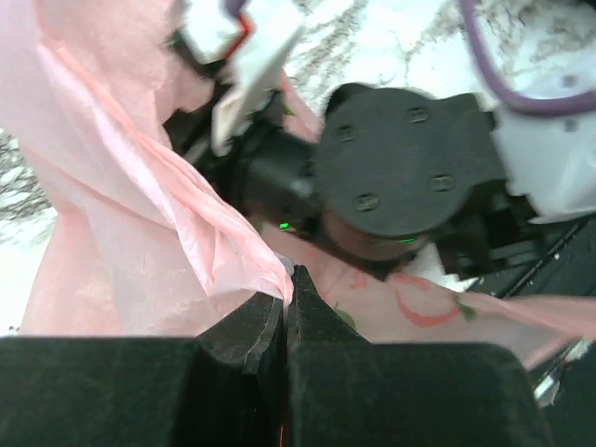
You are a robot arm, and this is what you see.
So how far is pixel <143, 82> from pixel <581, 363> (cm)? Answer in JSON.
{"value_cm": 37.6}
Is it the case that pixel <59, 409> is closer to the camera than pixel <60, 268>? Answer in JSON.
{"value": true}
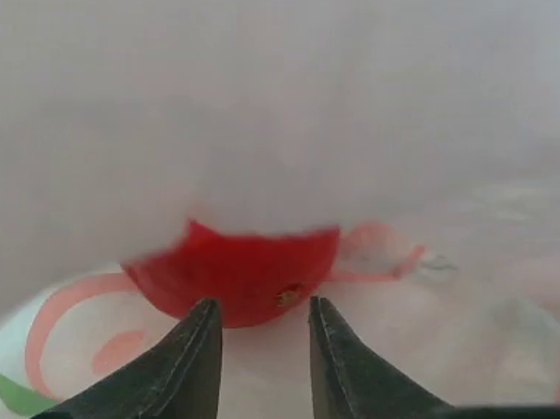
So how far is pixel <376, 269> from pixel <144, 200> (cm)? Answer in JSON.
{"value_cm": 10.2}
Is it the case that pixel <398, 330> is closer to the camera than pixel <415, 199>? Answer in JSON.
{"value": true}
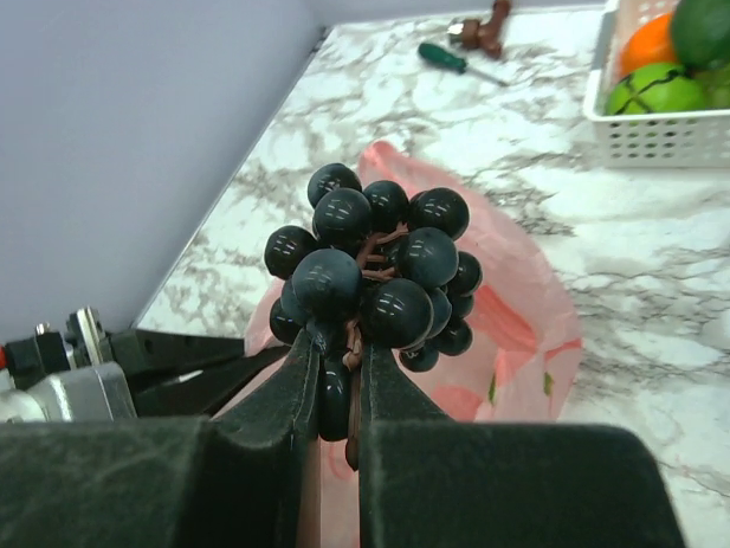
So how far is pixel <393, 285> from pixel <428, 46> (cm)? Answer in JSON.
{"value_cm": 64.5}
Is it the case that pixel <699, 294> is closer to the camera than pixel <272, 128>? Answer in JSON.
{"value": true}
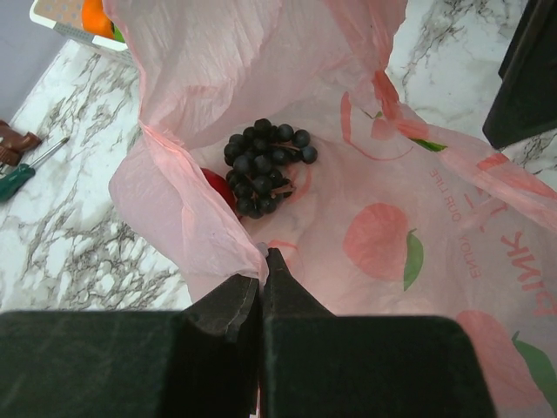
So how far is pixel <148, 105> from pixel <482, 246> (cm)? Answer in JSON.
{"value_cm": 26.6}
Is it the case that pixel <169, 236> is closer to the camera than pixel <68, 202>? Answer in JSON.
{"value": true}
